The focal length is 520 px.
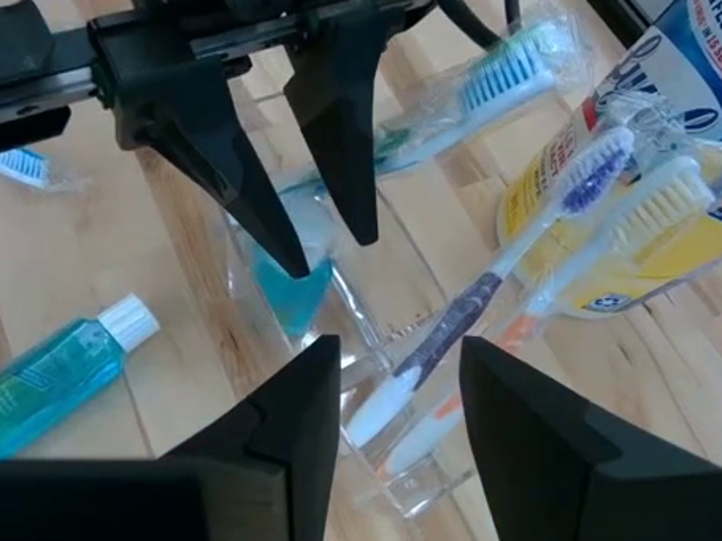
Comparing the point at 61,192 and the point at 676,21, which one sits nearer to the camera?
the point at 676,21

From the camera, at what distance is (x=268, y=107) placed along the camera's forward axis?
33.0cm

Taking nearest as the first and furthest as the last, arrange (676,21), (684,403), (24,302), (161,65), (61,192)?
(161,65), (676,21), (24,302), (61,192), (684,403)

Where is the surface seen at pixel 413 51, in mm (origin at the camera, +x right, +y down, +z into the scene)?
(38, -161, 380)

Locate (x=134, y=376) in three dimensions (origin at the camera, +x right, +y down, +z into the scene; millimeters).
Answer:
(-110, 51, 247)

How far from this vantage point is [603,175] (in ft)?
0.521

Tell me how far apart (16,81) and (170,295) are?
0.151 m

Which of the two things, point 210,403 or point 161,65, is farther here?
point 210,403

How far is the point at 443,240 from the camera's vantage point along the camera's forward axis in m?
0.318

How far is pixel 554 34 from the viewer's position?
0.153 meters

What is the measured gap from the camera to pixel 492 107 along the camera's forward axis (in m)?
0.165

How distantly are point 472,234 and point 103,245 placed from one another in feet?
0.700

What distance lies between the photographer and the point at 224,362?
0.852 feet

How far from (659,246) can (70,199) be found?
0.904ft

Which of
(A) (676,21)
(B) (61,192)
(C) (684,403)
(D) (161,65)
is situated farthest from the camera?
(C) (684,403)

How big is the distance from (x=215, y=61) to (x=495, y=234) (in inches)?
8.85

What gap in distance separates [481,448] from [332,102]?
0.422 feet

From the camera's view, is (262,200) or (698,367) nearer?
(262,200)

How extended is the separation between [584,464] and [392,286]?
23.9 cm

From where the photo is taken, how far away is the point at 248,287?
278 millimetres

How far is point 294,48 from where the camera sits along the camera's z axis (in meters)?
0.190

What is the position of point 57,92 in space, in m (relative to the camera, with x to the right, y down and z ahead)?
(-0.084, -0.049, 0.140)

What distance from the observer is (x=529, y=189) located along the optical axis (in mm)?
299
